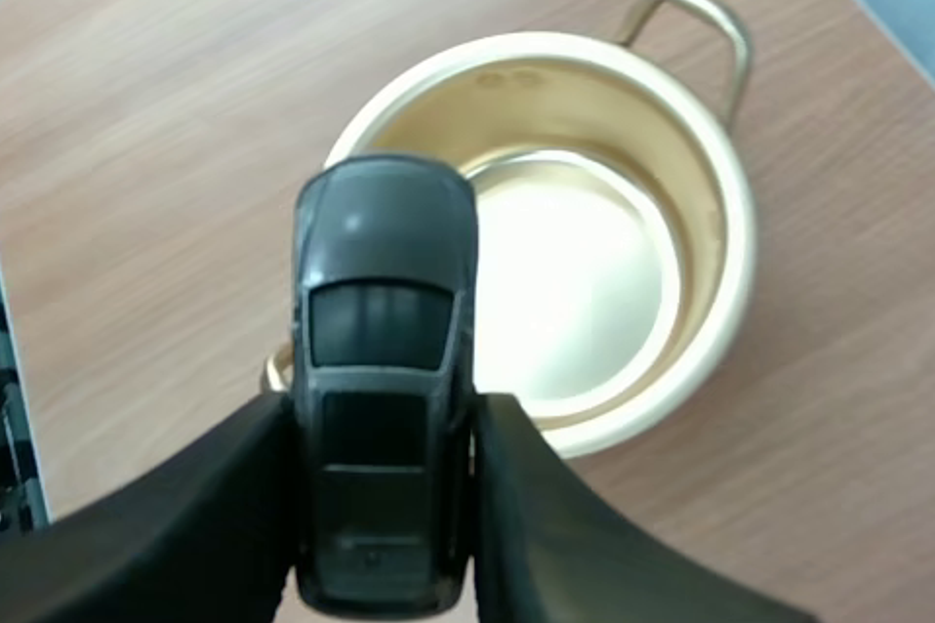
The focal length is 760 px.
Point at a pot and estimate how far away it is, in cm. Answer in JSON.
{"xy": [709, 327], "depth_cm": 25.3}
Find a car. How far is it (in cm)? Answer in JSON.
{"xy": [387, 305], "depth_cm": 10.2}
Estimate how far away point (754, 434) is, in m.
0.302
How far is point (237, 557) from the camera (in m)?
0.088
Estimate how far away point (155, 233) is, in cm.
39.0
